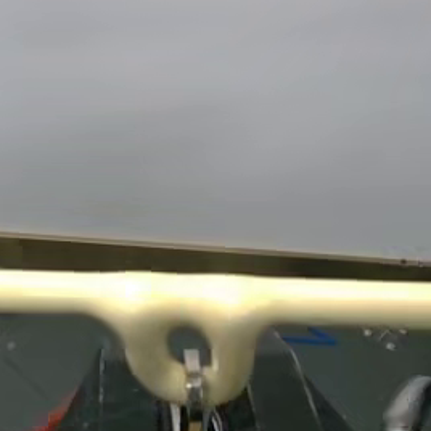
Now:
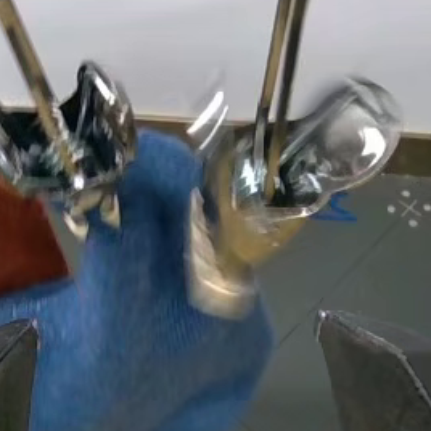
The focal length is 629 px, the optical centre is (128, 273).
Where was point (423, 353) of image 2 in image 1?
on the gripper
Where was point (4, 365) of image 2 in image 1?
on the gripper
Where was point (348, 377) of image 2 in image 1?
on the gripper
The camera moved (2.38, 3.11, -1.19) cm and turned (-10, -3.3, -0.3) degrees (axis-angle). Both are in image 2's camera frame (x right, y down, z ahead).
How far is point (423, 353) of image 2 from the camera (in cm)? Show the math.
In image 1: it moves with the camera, so can't triangulate
Depth ≈ 7.8 cm
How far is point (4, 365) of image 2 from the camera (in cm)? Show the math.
In image 1: it moves with the camera, so can't triangulate
Depth ≈ 8.0 cm
